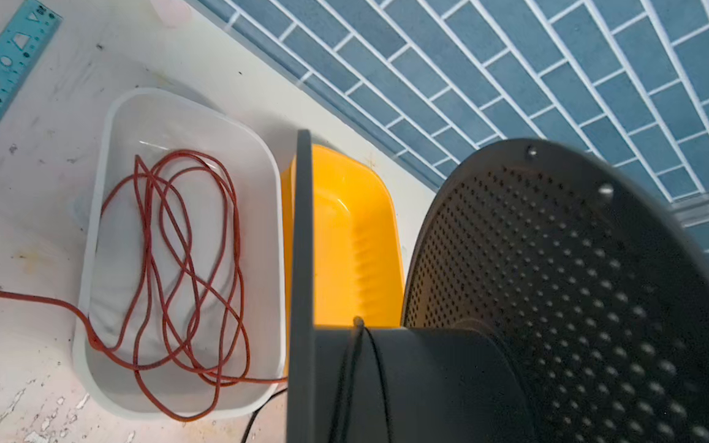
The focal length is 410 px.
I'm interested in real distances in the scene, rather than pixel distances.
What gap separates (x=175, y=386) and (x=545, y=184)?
1.036ft

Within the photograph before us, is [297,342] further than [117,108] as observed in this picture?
No

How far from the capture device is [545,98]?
637mm

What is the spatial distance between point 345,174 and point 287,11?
0.212 metres

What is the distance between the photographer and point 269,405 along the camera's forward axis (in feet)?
1.278

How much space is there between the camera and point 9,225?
27.4 centimetres

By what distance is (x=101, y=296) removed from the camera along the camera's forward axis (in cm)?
30.3

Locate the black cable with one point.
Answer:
(358, 329)

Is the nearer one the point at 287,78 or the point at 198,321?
the point at 198,321

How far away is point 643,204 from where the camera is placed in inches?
3.53

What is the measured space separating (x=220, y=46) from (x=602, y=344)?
1.643 ft

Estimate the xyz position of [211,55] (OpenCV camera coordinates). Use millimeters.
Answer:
(-173, -182, 473)

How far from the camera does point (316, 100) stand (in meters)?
0.627

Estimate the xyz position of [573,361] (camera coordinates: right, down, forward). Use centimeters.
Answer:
(4.9, 3.0, 10.2)

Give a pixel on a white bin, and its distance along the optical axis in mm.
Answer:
(191, 124), 373 mm

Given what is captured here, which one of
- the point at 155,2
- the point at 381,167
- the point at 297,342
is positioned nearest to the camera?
the point at 297,342

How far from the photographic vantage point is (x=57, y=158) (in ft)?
1.028

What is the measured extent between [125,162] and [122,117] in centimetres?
4.8

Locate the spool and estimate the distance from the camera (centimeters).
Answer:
(578, 346), 10.2 centimeters

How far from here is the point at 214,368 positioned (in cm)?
32.7
